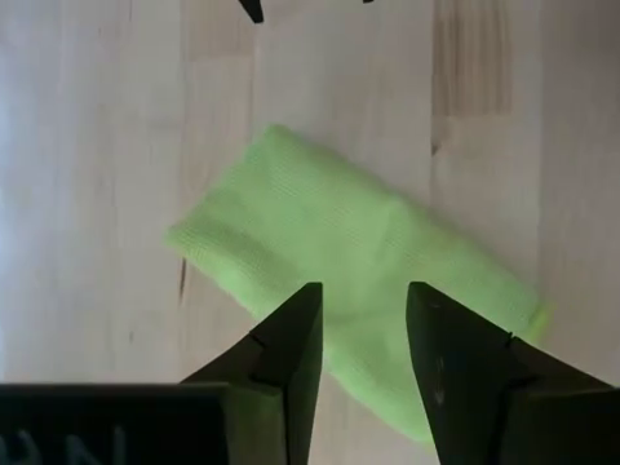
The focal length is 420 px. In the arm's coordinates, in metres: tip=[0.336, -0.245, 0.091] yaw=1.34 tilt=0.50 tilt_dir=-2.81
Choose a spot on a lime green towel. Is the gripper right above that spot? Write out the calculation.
Lime green towel: at (297, 221)
Where the gripper would land: (401, 289)
Offset right in the image ≈ -0.050 m
Offset up in the image ≈ 0.032 m
Image right, in the arm's axes = (cos(yaw), sin(yaw)) = (cos(1.34), sin(1.34)) = (0.229, 0.973)
Image up, in the arm's axes = (-sin(yaw), cos(yaw)) = (-0.973, 0.229)
Move = offset right × image right + offset up × image up = -0.050 × (0.229, 0.973) + 0.032 × (-0.973, 0.229) = (-0.043, -0.041) m
Goal = tip + move = (0.336, -0.245) + (-0.043, -0.041) = (0.293, -0.286) m
Length of the move = √((-0.043)² + (-0.041)²) = 0.059 m
Lined up (within 0.02 m)? 0.059 ≥ 0.02, so no
